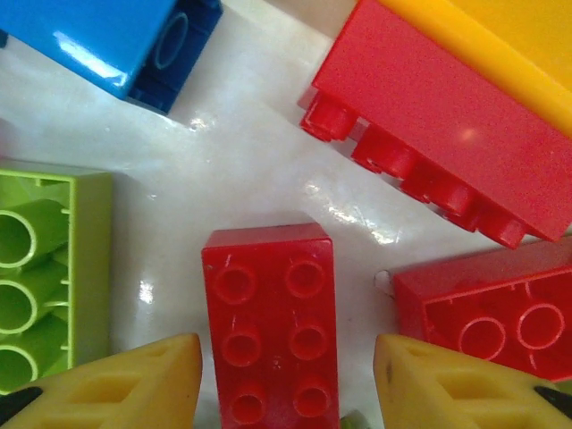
Next: the blue brick at pixel [117, 46] or the lime brick at pixel [45, 278], which is closer to the camera? Answer: blue brick
Next: the red six-stud brick at pixel [273, 332] or the point at [504, 34], which is closer to the camera? Answer: point at [504, 34]
Next: the point at [508, 46] or the point at [184, 53], which is closer to the camera? Answer: point at [508, 46]
the depth at the point at [507, 194], in centimeters? Leave out the unit. Answer: 7.3
For this image, determine the depth of the point at [501, 139]. I need it in centimeters. Leave out the unit. Answer: 7.1
I'd like the distance from the camera to the point at [549, 212]. I need it in centimeters. Leave out the unit. Answer: 7.4
